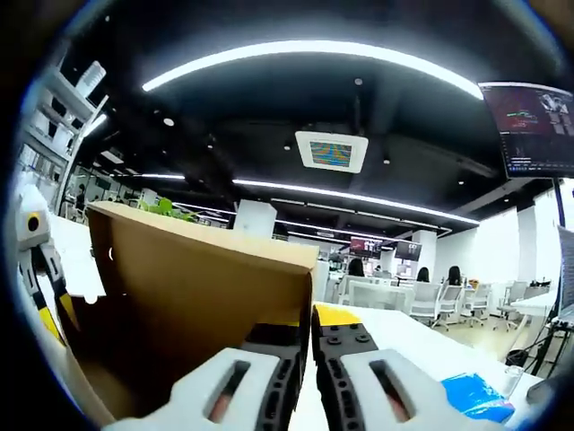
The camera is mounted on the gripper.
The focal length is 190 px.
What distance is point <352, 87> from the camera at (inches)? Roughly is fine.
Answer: Close to 66 in.
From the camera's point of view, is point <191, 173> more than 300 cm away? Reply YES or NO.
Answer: YES.
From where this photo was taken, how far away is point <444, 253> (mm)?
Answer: I'd estimate 4399 mm.
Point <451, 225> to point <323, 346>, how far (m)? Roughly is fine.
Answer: It comes to 5.96 m.
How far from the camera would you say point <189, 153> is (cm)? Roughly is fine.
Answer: About 332 cm.
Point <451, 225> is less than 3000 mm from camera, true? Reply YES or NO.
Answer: NO.
